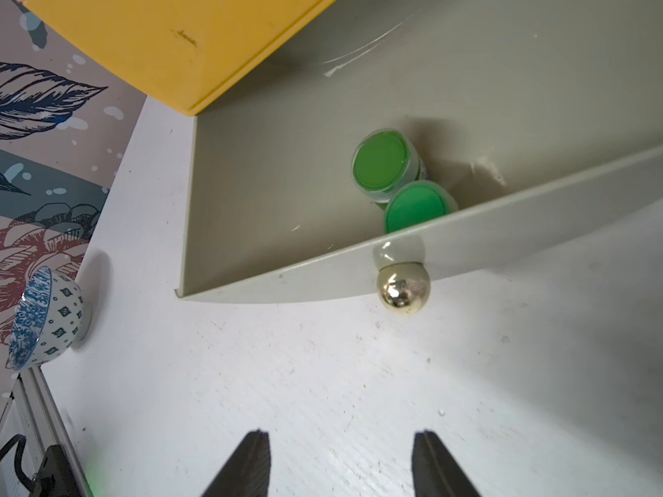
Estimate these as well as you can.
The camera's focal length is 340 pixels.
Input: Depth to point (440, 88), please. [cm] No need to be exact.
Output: 18
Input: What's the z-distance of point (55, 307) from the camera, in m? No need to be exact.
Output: 0.40
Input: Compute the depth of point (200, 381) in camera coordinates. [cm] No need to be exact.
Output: 29
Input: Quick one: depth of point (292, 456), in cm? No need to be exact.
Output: 22
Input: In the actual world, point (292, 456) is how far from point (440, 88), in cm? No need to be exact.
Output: 23
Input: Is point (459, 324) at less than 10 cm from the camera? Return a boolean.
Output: False
